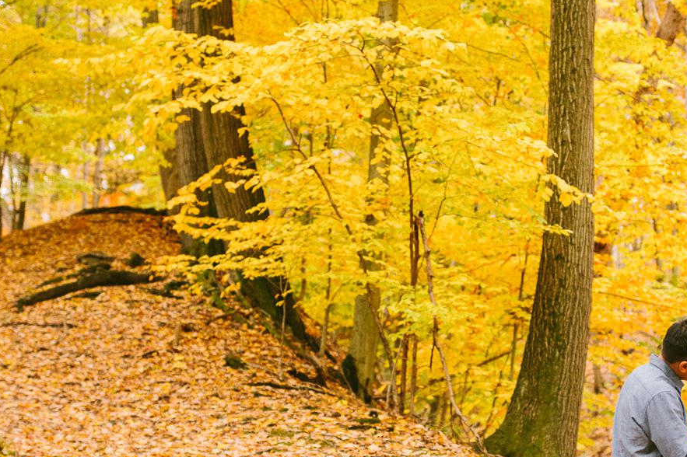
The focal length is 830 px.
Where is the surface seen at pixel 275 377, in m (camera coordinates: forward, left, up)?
(11.40, 0.91, -2.07)

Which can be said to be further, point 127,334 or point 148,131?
point 127,334

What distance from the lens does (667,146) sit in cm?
1042

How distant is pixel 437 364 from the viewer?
1223cm

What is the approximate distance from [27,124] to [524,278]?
35.5 ft

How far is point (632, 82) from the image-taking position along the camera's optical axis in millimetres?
10511

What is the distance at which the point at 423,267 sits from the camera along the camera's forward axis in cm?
1013

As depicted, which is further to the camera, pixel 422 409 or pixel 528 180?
pixel 422 409

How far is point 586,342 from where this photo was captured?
8261 millimetres

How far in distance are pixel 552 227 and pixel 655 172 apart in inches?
105

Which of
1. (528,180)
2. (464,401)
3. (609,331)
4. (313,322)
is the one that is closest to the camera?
(528,180)

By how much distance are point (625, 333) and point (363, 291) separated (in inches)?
139

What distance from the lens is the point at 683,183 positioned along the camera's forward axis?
1022cm

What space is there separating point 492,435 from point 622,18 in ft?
26.9

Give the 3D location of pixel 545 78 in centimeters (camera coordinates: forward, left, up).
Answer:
(1138, -278, 203)

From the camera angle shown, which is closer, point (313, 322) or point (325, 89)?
point (325, 89)

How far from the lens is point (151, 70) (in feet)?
31.7

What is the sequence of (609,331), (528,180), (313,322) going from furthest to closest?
(313,322) > (609,331) > (528,180)

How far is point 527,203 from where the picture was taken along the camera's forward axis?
8903 mm

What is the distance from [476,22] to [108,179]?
18634mm

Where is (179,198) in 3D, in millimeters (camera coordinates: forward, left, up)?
(10532, 1984, 335)

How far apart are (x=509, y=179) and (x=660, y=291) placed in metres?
3.44

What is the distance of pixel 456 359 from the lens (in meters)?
11.7
